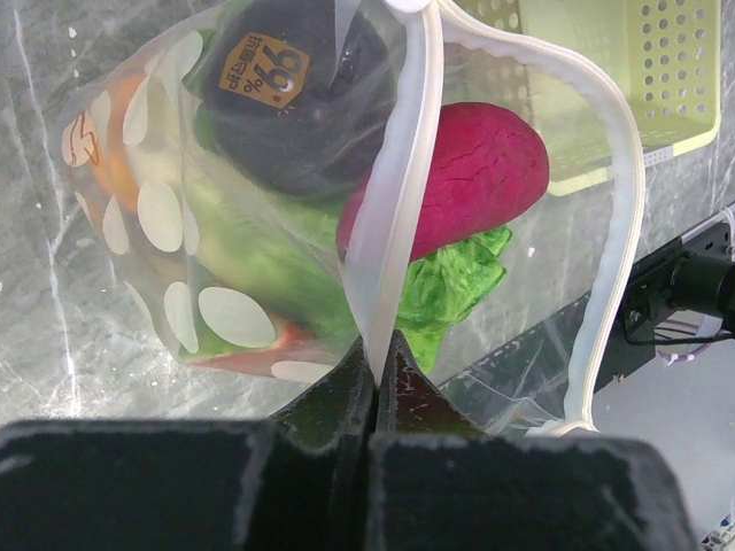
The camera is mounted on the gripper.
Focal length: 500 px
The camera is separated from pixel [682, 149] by 38.7 centimetres.
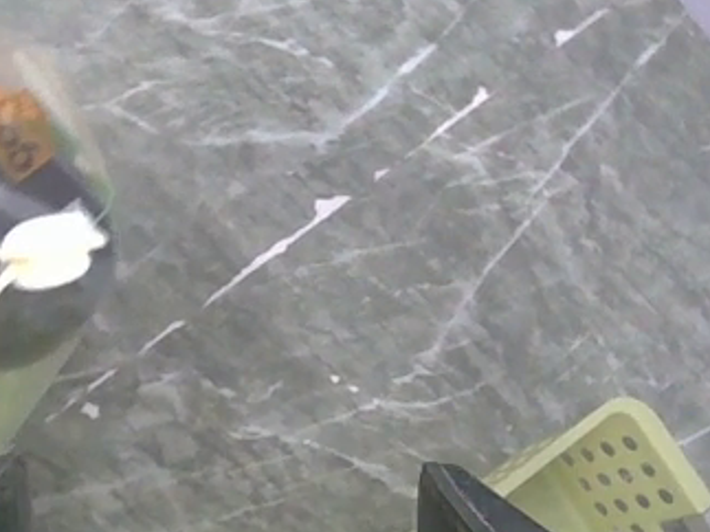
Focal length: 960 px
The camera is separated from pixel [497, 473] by 45.3 centimetres.
